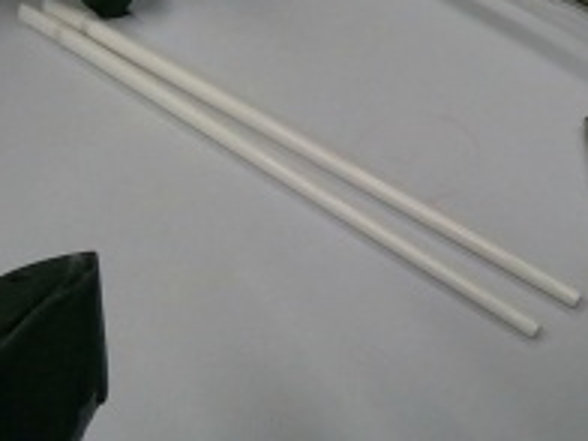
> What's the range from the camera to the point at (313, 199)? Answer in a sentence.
It's 20.0 cm away.
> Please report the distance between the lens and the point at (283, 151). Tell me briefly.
Maybe 21.6 cm.
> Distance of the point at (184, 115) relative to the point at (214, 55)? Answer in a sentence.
I'd say 3.5 cm.
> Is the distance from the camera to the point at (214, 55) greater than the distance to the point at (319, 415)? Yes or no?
yes
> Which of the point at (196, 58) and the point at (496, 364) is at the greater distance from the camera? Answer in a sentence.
The more distant is the point at (196, 58).
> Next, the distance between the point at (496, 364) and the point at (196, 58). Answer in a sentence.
My estimate is 16.6 cm.
